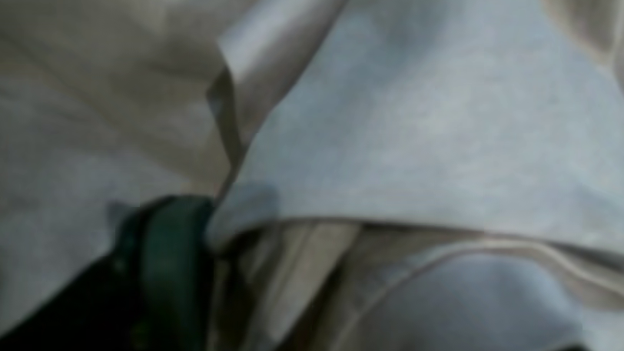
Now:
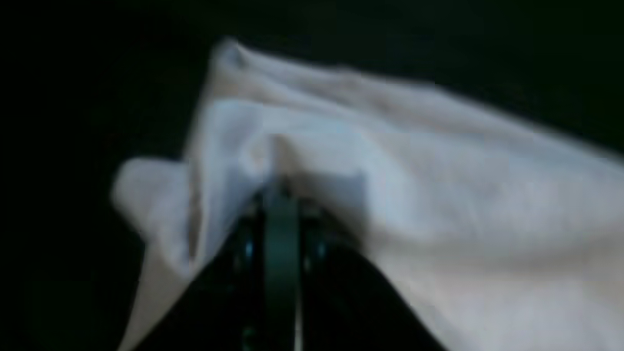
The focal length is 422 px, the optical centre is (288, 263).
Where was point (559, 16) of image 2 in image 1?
out of view
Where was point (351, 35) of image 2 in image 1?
out of view
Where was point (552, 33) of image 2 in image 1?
out of view
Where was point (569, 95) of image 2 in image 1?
out of view
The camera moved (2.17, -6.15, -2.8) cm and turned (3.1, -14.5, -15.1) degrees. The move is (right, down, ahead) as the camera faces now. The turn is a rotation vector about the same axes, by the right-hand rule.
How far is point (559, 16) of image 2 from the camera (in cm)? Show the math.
Same point in image 1: out of view, so can't triangulate
Depth ≈ 13.2 cm
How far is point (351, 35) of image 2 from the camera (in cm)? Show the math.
Same point in image 1: out of view, so can't triangulate
Depth ≈ 14.8 cm
